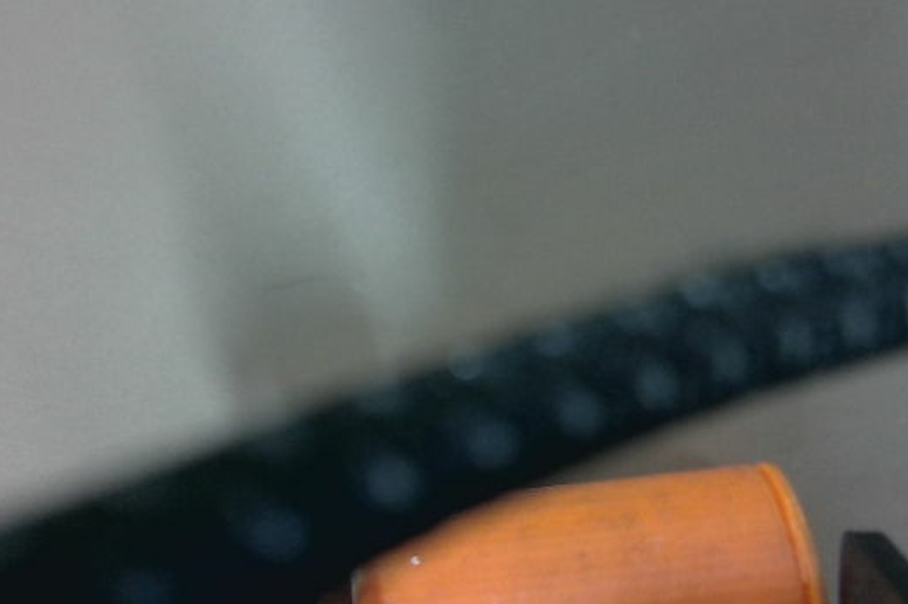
> Quick one: is the orange cylinder at (666, 575) leftward of the tool tip?
no
> What's the camera's distance to the orange cylinder at (666, 575)? Round it.
~14 centimeters
